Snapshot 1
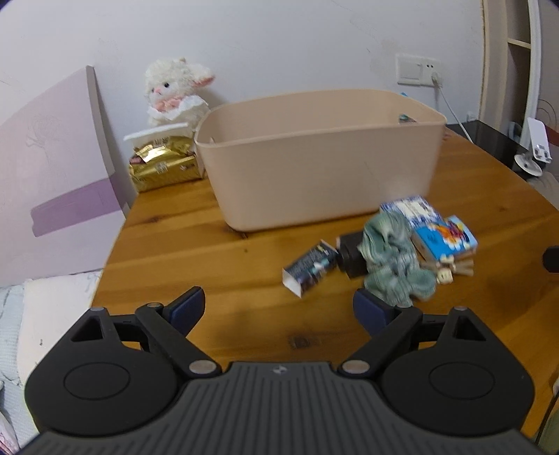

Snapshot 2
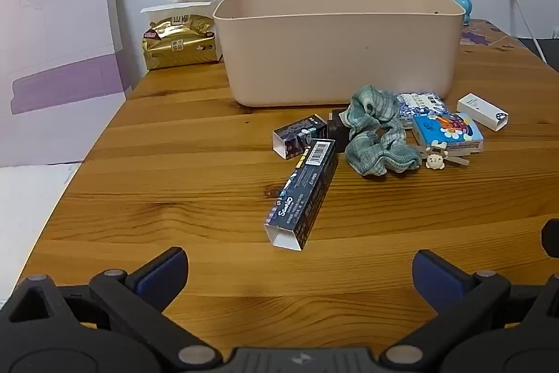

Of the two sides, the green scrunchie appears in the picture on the right.
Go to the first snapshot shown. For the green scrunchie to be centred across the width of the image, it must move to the left.
